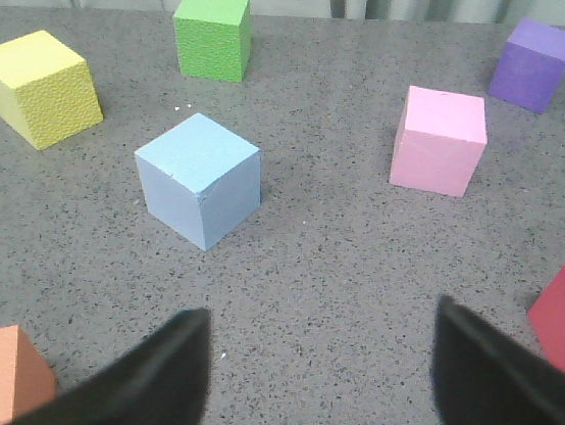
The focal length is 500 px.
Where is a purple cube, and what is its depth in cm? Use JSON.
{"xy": [537, 53], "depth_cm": 47.3}
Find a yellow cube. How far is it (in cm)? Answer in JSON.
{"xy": [44, 91], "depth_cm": 38.5}
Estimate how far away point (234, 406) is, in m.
0.290
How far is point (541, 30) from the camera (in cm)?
49.9
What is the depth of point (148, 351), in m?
0.088
